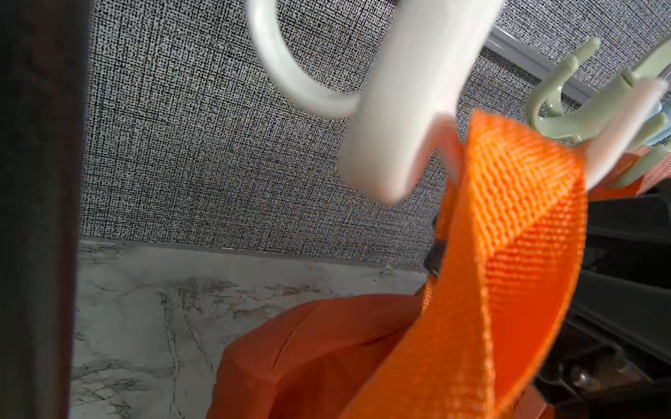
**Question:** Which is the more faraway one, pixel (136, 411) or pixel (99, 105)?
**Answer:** Pixel (99, 105).

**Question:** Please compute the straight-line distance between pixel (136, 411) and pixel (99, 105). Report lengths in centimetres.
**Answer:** 34.1 cm.

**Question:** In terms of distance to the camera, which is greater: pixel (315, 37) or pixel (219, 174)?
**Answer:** Pixel (219, 174).

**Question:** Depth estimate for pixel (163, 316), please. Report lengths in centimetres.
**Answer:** 54.3 cm.

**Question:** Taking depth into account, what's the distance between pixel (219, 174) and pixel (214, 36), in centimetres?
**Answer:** 19.2 cm.

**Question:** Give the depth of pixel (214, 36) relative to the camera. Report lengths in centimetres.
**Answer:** 50.9 cm.

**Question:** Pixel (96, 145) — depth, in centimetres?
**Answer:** 55.3 cm.

